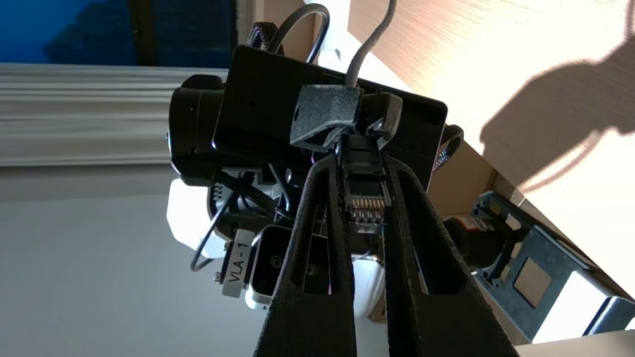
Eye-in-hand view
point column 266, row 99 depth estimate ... 19.9cm.
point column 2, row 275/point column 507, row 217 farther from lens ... Point column 2, row 275.
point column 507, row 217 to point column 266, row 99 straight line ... 55.2cm.
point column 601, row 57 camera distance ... 40.5cm.
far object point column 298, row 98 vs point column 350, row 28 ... Point column 350, row 28.
